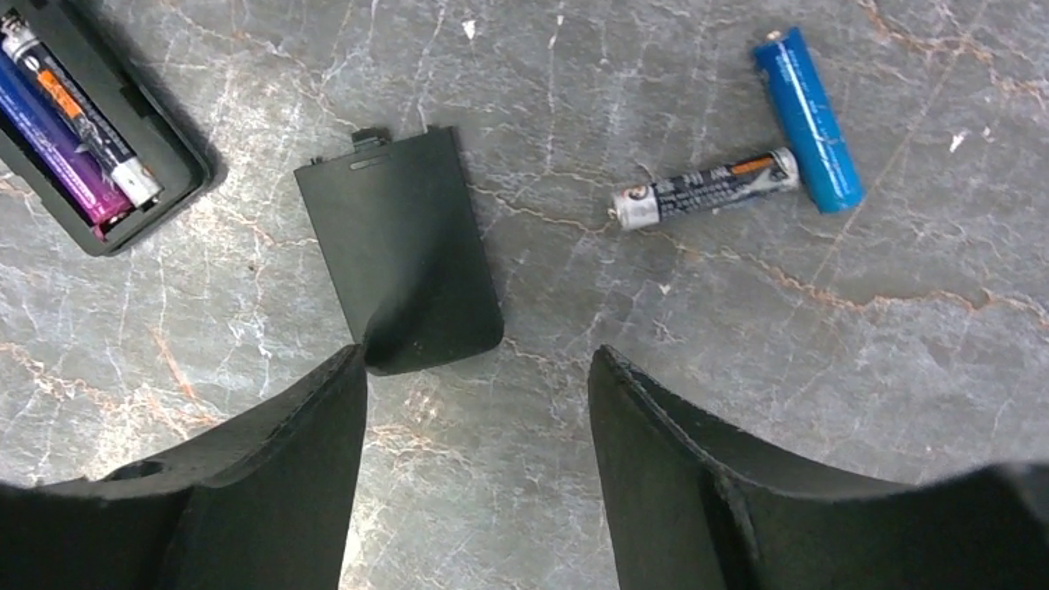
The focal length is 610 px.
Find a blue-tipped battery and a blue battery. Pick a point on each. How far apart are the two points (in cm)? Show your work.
Blue-tipped battery: at (53, 140), depth ≈ 13.2 cm
Blue battery: at (781, 56), depth ≈ 12.9 cm
Difference in the image plane ≈ 16.0 cm
Depth difference = 13.2 - 12.9 = 0.3 cm
Straight-line distance = sqrt(difference in the image plane^2 + depth difference^2) = sqrt(16.0^2 + 0.3^2) = 16.0 cm
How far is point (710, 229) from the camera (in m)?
0.15
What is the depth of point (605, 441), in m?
0.13
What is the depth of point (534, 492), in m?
0.17
